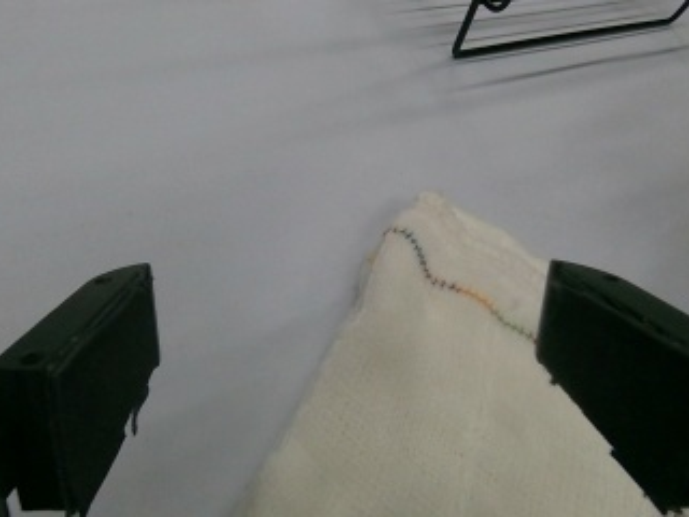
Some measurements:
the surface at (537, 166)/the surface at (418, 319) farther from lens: surface at (537, 166)
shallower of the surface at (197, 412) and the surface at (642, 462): surface at (642, 462)
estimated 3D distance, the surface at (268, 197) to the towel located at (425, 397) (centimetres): 9.7
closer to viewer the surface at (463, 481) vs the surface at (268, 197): surface at (463, 481)
